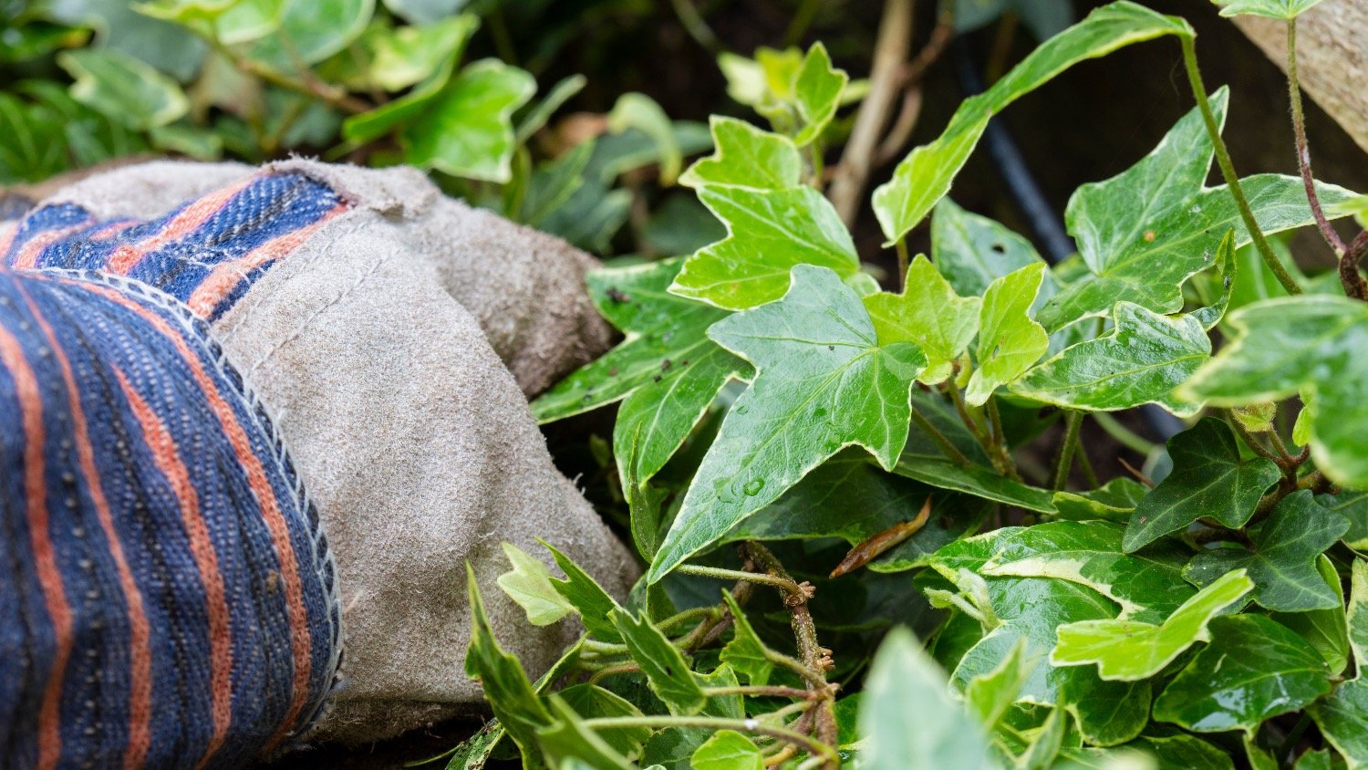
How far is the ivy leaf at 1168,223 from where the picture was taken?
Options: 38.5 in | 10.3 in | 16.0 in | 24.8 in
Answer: 16.0 in
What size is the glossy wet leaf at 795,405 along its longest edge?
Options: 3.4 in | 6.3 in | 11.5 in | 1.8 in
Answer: 3.4 in
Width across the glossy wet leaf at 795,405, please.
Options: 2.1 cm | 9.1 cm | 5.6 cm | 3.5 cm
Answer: 5.6 cm
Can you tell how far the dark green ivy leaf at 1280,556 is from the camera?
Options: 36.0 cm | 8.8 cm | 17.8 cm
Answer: 36.0 cm
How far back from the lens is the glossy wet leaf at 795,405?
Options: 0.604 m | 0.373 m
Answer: 0.373 m
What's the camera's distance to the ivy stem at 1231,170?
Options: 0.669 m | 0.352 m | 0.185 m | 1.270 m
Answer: 0.352 m
